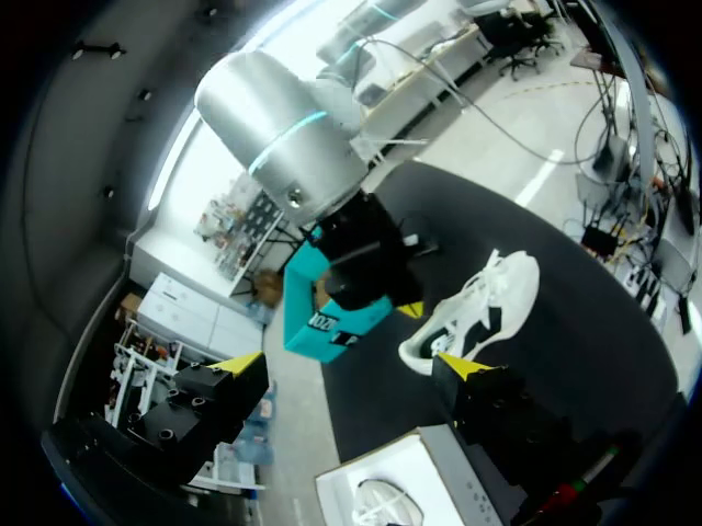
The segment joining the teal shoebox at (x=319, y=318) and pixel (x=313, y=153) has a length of 42.7 centimetres.
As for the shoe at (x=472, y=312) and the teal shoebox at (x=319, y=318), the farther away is the teal shoebox.
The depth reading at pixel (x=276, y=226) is 330.6 centimetres.
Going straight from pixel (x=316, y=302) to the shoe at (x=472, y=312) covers 64.5 centimetres.
